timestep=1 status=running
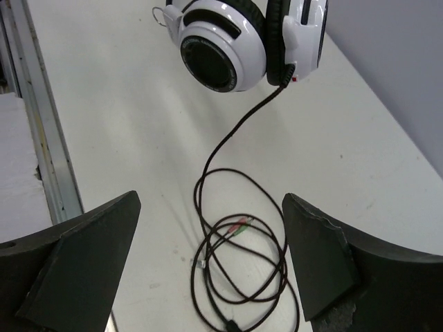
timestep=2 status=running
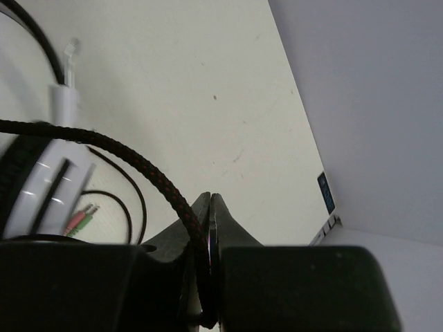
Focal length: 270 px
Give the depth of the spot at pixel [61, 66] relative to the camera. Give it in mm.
Around 314 millimeters

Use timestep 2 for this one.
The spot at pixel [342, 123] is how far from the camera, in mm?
Around 559 millimeters

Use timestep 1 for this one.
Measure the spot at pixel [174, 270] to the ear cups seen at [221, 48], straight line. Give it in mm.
Around 297 millimeters

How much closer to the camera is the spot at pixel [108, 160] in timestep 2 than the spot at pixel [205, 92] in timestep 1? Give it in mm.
204 millimeters

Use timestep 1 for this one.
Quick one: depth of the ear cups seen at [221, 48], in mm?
Around 236 millimeters

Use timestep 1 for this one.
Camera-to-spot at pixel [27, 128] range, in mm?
Around 428 millimeters

